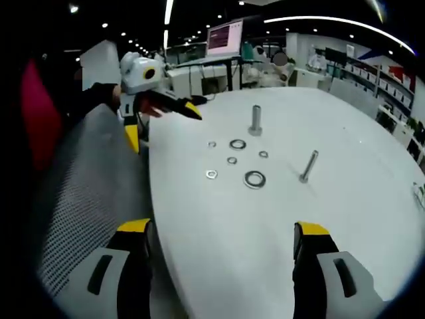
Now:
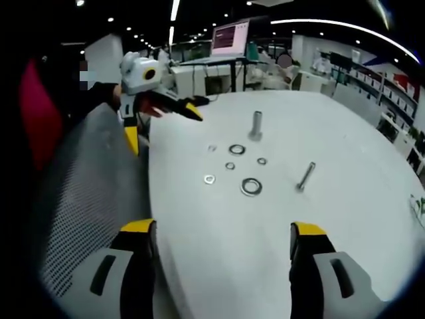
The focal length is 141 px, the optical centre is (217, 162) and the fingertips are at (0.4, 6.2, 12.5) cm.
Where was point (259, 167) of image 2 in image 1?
[261, 160]
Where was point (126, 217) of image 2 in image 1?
[126, 216]
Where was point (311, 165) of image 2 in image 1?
[314, 153]
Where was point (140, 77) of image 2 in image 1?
[140, 76]
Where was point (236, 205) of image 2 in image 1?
[239, 198]
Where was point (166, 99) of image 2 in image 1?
[165, 98]
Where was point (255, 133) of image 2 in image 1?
[255, 128]
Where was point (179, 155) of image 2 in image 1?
[180, 152]
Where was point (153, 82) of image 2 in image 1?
[153, 81]
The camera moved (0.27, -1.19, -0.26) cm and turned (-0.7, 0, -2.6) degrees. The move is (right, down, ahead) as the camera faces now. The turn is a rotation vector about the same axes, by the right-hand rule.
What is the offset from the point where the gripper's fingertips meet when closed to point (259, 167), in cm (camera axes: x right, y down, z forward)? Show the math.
Match in image 1: (261, 160)
Lens distortion: small
Corrected for the turn = (261, 160) rotated by (0.7, 0, 2.6) degrees = (261, 160)
Shift in y = 160 − 167 = -7 px, too small to triangulate
Depth ≈ 25.7 cm
Right of the camera ≈ 7.8 cm
Down from the camera ≈ 1.0 cm
Offset = (right, down, depth) − fingertips = (7.8, 1.0, 25.7) − (0.4, 6.2, 12.5) = (7.4, -5.2, 13.2) cm
If I closed now, would that point be between the fingertips? no
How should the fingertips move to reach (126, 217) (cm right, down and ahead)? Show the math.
Match in image 1: (126, 216)
Lens distortion: too large to triangulate
Depth ≈ 16.3 cm
Right of the camera ≈ -13.3 cm
Down from the camera ≈ 8.0 cm
Offset = (right, down, depth) − fingertips = (-13.3, 8.0, 16.3) − (0.4, 6.2, 12.5) = (-13.7, 1.8, 3.8) cm
If I closed now, would that point be between the fingertips? no
